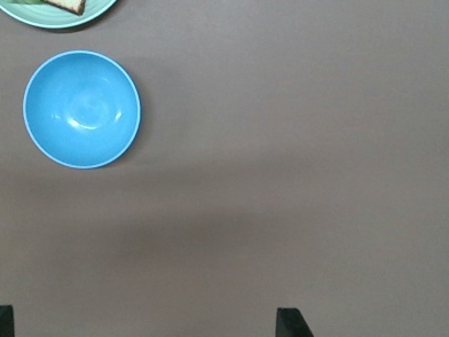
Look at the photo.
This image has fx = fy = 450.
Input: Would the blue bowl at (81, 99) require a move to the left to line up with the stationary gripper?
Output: No
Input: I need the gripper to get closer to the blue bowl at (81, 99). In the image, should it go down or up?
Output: Up
